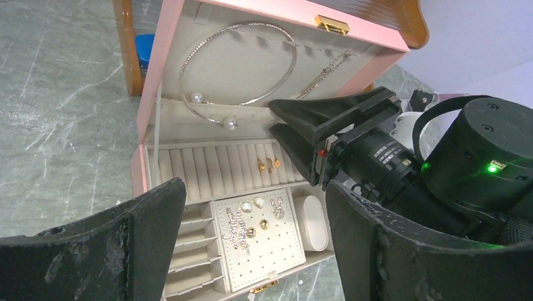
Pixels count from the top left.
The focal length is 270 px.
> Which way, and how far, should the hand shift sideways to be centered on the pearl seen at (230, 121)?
Left: 3.3 cm.
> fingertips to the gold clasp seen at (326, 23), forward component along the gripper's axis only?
11.5 cm.
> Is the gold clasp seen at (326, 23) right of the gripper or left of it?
Right.
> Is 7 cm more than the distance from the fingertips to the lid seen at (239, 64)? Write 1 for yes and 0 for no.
0
